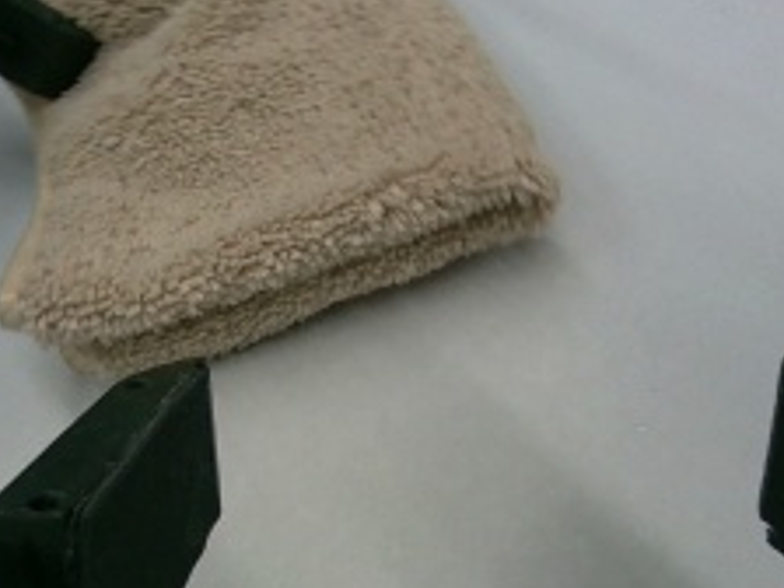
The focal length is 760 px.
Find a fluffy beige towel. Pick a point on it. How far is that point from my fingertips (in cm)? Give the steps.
Where the fingertips would meet: pixel (481, 407), depth ≈ 11.2 cm
Fluffy beige towel: pixel (285, 148), depth ≈ 18.5 cm
Ahead = object depth - fingertip depth = 18.5 - 11.2 = 7.3 cm
Right of the fingertips ≈ -4.2 cm
Down from the fingertips ≈ -5.8 cm
Straight-line distance = sqrt(ahead^2 + right^2 + down^2) = sqrt(7.3^2 + (-4.2)^2 + (-5.8)^2) = 10.2 cm
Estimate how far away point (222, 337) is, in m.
0.18
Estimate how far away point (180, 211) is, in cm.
17.9
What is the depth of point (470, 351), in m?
0.18
